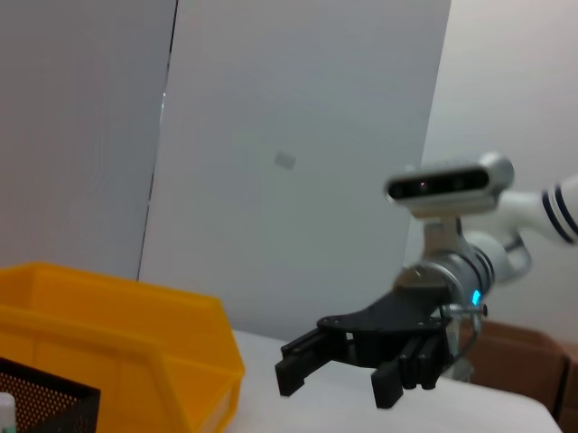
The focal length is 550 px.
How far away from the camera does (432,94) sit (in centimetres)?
81.0

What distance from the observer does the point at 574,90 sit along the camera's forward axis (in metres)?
2.42

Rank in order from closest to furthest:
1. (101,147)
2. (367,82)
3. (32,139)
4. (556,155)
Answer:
(32,139)
(101,147)
(367,82)
(556,155)

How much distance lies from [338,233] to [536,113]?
196.6cm

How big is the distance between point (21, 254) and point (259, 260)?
362 mm

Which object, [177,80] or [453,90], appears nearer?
[177,80]

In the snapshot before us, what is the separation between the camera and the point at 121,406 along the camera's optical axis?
373 millimetres

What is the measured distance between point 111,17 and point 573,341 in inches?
108.03

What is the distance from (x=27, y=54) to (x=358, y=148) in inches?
18.23

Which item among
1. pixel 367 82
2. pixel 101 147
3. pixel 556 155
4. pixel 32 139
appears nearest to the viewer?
pixel 32 139

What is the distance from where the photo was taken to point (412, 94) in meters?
0.81

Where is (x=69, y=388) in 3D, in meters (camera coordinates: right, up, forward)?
(-0.117, -0.093, 0.305)

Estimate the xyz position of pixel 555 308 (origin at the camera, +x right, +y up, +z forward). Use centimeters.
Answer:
(132.2, -43.2, 269.3)

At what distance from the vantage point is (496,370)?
241.8cm

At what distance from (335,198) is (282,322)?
21.1cm

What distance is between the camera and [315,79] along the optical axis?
32.24 inches

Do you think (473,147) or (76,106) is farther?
(473,147)

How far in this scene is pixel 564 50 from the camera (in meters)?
2.39

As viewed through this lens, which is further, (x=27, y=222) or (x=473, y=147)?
(x=473, y=147)

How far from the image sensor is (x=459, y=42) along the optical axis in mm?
2430

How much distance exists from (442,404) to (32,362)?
0.47 meters

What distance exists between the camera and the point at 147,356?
1.188ft

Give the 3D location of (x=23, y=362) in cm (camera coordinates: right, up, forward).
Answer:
(-17.8, -9.9, 38.3)
